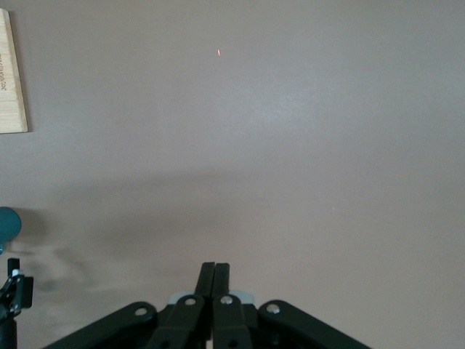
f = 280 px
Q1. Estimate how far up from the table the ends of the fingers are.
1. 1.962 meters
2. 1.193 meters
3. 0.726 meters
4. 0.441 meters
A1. 4

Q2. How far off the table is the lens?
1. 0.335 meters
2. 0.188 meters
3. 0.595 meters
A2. 3

